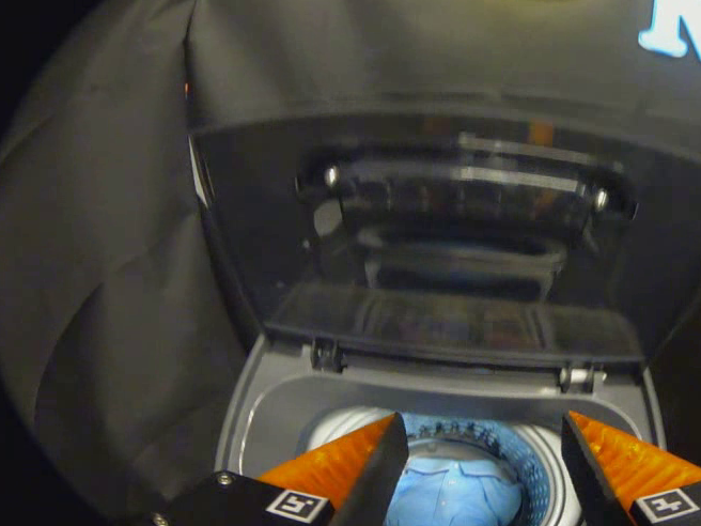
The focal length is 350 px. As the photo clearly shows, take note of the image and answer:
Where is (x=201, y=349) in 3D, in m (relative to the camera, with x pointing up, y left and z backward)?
(-0.189, 0.332, -0.672)

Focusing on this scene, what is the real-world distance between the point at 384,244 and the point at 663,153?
0.173m

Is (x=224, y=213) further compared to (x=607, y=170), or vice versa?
(x=224, y=213)

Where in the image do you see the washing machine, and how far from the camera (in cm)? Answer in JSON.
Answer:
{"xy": [270, 402], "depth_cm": 29.0}

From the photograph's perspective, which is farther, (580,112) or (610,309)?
(580,112)

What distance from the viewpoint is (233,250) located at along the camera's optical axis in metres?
0.264

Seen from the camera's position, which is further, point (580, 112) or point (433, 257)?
point (580, 112)

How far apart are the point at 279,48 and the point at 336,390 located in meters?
0.618

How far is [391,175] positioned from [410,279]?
3.23 inches

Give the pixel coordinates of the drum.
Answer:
(538, 477)

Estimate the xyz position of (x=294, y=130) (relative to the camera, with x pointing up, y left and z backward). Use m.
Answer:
(0.083, 0.038, -0.187)

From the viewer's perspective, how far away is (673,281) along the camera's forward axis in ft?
0.513

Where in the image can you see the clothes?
[450,509]

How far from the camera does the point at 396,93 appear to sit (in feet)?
1.884

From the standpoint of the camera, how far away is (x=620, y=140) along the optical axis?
12.6cm

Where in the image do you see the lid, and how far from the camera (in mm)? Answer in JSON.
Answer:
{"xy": [463, 231], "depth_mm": 191}

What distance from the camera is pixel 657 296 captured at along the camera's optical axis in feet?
0.551

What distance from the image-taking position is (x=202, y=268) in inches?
26.35

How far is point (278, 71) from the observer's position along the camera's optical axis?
0.544 metres

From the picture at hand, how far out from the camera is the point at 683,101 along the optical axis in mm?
393

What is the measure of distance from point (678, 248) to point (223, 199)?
30.3cm
